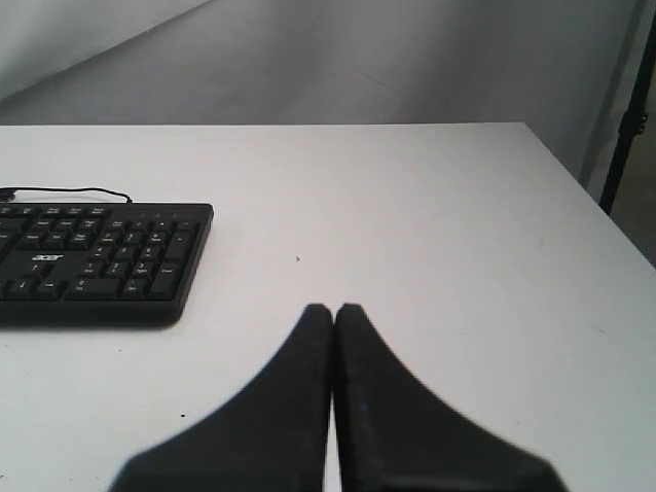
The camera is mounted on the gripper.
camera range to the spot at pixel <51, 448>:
27.8 cm
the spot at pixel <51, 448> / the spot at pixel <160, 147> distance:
38.5 cm
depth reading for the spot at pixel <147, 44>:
79.3 cm
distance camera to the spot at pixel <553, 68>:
82.6 cm
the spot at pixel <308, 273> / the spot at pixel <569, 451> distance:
20.7 cm
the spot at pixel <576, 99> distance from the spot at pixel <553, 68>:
7.3 cm
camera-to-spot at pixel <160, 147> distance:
58.8 cm
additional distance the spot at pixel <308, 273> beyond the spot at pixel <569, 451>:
12.0 cm
